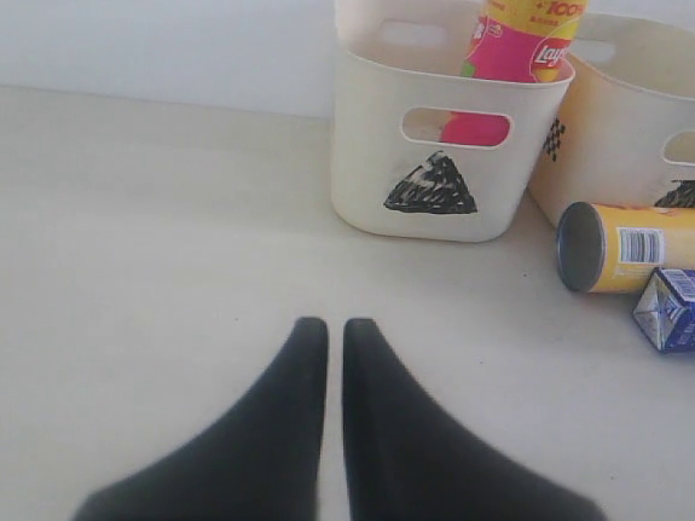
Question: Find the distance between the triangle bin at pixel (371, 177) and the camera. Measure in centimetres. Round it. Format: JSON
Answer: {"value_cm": 44}

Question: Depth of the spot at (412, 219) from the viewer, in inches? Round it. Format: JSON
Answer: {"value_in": 18}

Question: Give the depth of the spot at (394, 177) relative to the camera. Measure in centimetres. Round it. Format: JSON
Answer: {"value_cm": 44}

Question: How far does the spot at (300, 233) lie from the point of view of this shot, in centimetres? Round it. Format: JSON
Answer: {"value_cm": 46}

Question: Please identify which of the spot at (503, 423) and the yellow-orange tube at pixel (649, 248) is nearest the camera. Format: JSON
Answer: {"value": "spot at (503, 423)"}

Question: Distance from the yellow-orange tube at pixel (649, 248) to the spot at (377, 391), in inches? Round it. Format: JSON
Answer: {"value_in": 15}

